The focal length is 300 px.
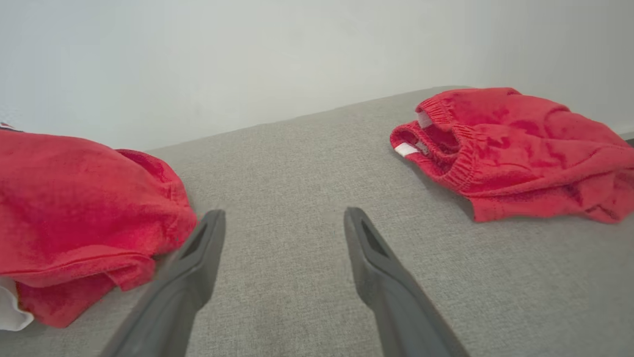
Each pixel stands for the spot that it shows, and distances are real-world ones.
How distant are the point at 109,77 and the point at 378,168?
1.753 feet

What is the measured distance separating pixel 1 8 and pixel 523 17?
920 millimetres

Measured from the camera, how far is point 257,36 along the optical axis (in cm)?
54.6

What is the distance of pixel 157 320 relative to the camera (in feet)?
0.201

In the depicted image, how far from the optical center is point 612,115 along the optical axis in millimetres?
735

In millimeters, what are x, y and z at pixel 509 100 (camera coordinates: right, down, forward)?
(184, -74, 301)

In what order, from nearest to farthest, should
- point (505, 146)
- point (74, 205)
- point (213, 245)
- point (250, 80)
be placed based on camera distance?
1. point (213, 245)
2. point (74, 205)
3. point (505, 146)
4. point (250, 80)

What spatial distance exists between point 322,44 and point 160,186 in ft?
1.423

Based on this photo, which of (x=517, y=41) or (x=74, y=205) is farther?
(x=517, y=41)

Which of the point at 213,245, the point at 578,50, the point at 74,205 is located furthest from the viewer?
the point at 578,50

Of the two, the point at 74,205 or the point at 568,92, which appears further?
the point at 568,92

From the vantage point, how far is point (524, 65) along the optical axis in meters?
0.643

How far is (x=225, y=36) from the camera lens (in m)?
0.537

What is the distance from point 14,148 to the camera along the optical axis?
0.181 m

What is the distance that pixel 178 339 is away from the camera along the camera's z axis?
0.065m

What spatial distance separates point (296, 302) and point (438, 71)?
1.922 ft

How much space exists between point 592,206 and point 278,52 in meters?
0.508

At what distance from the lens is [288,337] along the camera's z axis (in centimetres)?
16.7

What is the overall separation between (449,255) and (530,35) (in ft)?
2.042

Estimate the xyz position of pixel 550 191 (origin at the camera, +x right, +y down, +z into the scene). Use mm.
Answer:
(162, 9, 212)

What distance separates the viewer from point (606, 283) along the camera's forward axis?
172 millimetres

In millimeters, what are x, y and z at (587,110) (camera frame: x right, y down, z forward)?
(622, -156, 715)

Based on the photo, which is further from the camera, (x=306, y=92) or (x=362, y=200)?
(x=306, y=92)
